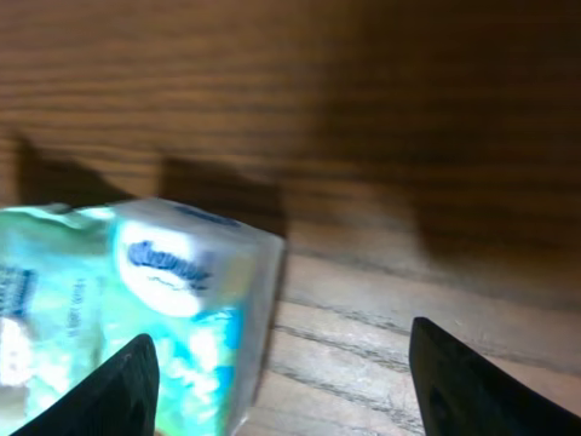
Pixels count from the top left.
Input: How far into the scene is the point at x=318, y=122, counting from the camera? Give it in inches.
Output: About 4.7 inches.
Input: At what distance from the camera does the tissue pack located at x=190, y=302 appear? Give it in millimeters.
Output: Roughly 109 millimeters from the viewpoint.
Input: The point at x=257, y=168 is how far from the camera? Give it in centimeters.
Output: Close to 12.9 centimeters.
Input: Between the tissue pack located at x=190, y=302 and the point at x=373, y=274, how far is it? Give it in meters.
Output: Roughly 0.056 meters in a straight line.
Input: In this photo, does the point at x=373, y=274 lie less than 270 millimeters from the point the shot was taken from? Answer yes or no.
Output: yes
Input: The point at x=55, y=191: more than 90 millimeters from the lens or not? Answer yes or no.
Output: yes
